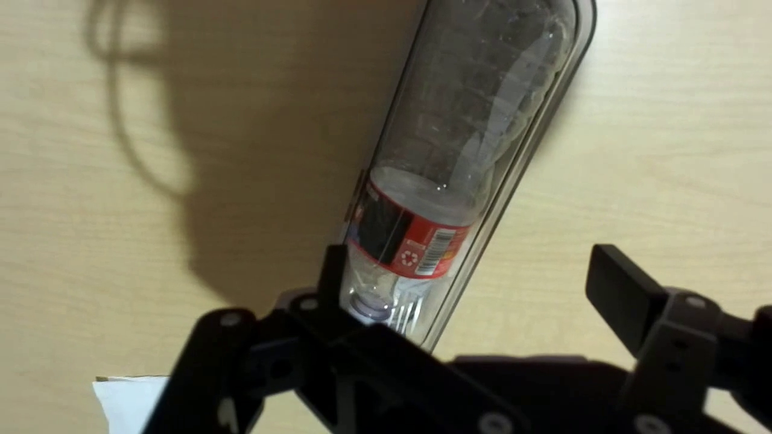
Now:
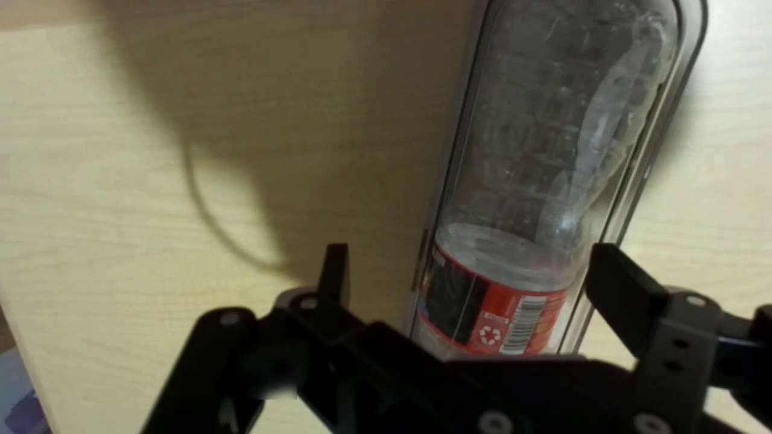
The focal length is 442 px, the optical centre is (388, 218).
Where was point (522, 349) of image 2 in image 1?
[432, 271]
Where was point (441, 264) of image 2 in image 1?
[375, 198]
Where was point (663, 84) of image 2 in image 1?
[559, 72]
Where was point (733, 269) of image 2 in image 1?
[587, 221]
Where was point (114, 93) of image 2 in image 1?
out of view
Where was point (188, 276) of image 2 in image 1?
[111, 196]
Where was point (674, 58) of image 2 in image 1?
[569, 53]
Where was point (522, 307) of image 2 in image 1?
[437, 237]
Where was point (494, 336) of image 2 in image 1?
[412, 259]
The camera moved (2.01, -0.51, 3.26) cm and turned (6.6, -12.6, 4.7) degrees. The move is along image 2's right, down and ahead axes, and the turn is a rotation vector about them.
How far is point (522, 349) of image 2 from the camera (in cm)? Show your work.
Match in image 1: (432, 271)
Lens distortion: small
Without the rotation = (432, 271) rotated by (-6.6, 12.6, -4.7) degrees = (543, 319)
Parallax in y = 319 - 349 = -30 px
Pixels from centre = 319 - 218 = 101 px
Depth = (focal length * move down - pixels from centre * move ahead) / parallax = (442 * (-0.51) - 101 * 3.26) / (-30) = (-225.42 - 329.26) / (-30) = -554.68 / (-30) = 18.5 cm
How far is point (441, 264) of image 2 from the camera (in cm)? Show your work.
Match in image 1: (375, 198)
Lens distortion: small
Without the rotation = (375, 198) rotated by (-6.6, 12.6, -4.7) degrees = (474, 246)
Parallax in x = 474 - 441 = 33 px
Pixels from centre = 474 - 388 = 86 px
Depth = (focal length * move right - pixels from centre * move ahead) / parallax = (442 * 2.01 - 86 * 3.26) / 33 = (888.42 - 280.36) / 33 = 608.06 / 33 = 18.4 cm
